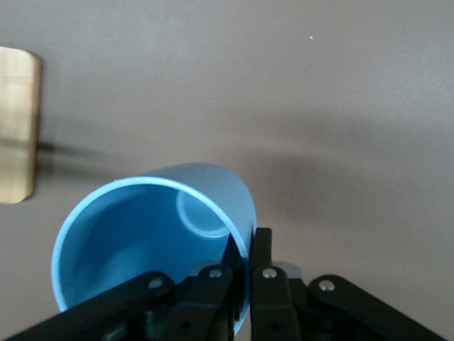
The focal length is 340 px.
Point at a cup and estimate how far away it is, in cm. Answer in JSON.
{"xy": [136, 239], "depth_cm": 17.9}
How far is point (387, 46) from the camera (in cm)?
38.4
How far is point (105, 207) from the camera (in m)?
0.154
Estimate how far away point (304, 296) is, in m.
0.113
